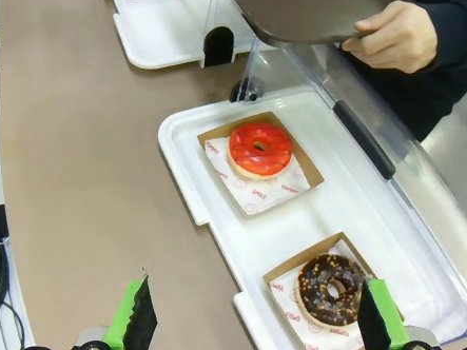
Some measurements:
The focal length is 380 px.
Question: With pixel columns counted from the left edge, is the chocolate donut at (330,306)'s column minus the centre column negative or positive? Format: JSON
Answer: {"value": "positive"}

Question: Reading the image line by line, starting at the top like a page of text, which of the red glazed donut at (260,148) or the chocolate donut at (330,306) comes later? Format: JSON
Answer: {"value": "the chocolate donut"}

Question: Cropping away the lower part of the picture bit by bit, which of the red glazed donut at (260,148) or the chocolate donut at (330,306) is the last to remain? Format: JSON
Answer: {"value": "the red glazed donut"}

